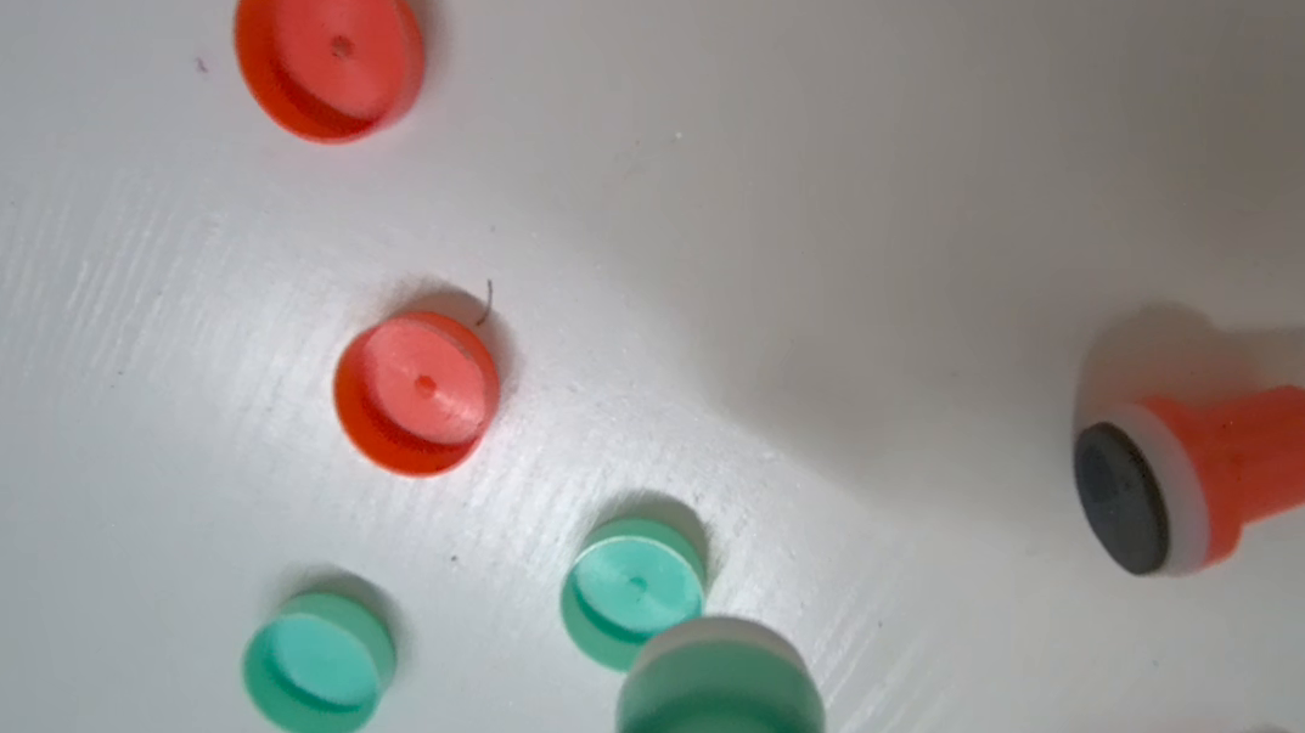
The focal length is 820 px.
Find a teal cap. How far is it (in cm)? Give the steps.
Pixel: (322, 657)
Endpoints: (284, 728), (354, 599)
Size in pixels = sqrt((354 - 284)**2 + (728 - 599)**2) = 147 px
True size ~ 2.9 cm
Depth = focal length * true size / size in pixels = 820 * 2.9 / 147 = 16.2 cm
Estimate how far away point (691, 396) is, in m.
0.143
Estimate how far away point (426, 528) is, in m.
0.151
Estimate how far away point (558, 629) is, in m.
0.156
